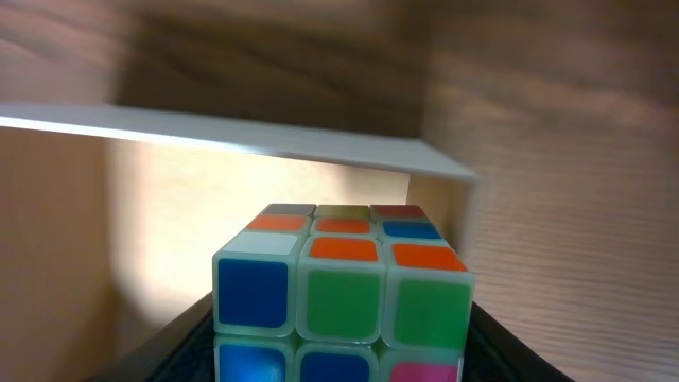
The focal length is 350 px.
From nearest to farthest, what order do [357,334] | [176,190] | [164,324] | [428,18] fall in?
1. [357,334]
2. [428,18]
3. [176,190]
4. [164,324]

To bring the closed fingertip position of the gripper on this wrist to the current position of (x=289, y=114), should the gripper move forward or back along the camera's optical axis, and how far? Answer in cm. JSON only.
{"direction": "forward", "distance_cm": 10.0}

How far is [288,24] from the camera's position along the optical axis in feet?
0.604

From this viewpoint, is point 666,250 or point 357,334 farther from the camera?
point 666,250

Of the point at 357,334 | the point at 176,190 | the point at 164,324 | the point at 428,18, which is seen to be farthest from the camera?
the point at 164,324

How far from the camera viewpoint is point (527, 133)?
0.187 metres

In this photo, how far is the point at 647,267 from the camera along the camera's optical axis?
199 millimetres

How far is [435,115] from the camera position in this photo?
18.9 cm

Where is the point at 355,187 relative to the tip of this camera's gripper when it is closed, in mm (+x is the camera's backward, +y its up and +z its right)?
(-106, 36, 12)

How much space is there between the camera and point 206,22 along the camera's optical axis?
0.187 m

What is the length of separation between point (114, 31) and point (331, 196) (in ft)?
0.504

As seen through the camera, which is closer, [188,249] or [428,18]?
[428,18]

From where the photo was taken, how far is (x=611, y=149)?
0.610 ft

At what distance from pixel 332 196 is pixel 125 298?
0.512 ft

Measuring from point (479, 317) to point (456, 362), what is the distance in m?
0.011

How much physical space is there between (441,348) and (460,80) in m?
0.151

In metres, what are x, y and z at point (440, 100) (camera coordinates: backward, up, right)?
(-0.187, 0.049, 0.057)

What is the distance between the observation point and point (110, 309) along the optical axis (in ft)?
0.734

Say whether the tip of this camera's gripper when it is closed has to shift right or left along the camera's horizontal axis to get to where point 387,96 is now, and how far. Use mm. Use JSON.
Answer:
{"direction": "right", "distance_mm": 28}

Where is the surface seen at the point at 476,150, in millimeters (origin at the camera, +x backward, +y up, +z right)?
(-191, 22, 78)

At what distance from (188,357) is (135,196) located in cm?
17.1

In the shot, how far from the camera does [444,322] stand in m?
0.073

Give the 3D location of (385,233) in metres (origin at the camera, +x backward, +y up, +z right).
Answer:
(-0.091, -0.012, 0.013)

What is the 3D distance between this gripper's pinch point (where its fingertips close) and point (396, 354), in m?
0.024

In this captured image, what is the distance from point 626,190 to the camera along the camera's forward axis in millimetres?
190

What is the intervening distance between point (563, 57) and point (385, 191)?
116 millimetres
